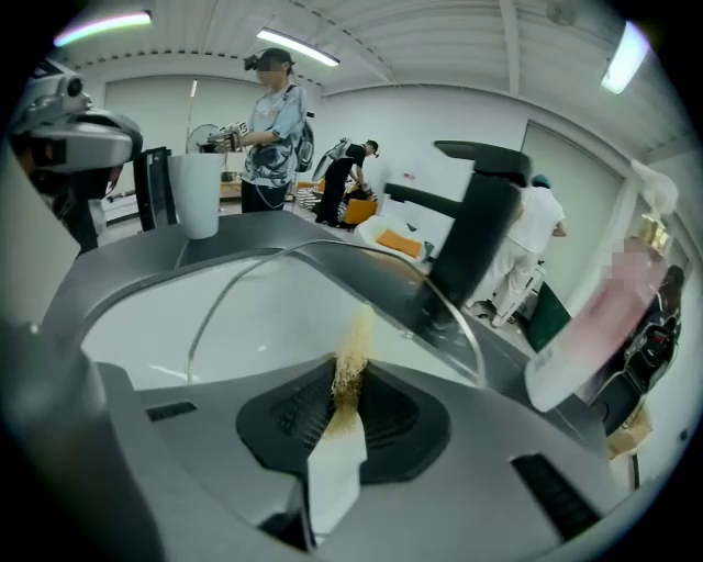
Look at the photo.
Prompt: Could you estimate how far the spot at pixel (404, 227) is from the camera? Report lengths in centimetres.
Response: approximately 232.8 cm

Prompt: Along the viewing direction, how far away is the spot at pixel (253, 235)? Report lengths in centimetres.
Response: approximately 24.5 cm

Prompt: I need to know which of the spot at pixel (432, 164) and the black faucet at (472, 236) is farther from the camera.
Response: the spot at pixel (432, 164)

